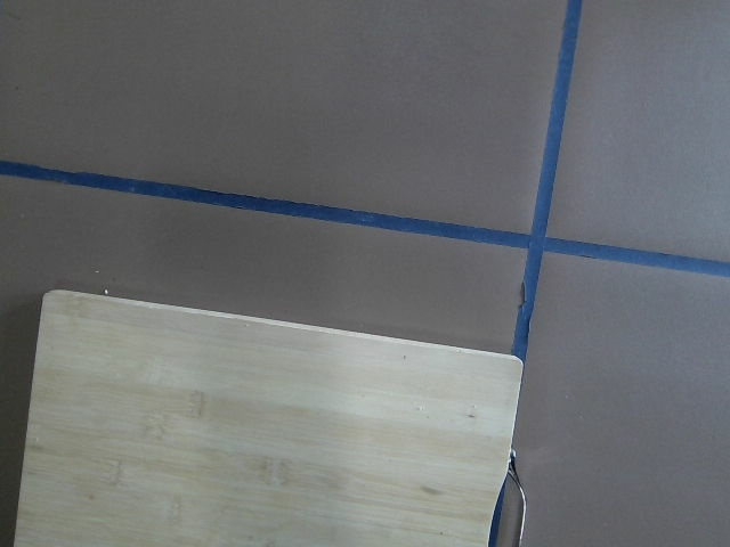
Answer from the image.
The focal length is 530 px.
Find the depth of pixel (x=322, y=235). 380 millimeters
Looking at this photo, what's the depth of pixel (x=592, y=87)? 376 millimeters
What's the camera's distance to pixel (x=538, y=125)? 377 millimeters
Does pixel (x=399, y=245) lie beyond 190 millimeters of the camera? Yes
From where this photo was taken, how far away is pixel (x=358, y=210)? 379 millimeters
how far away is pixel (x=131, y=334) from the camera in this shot 366 millimeters
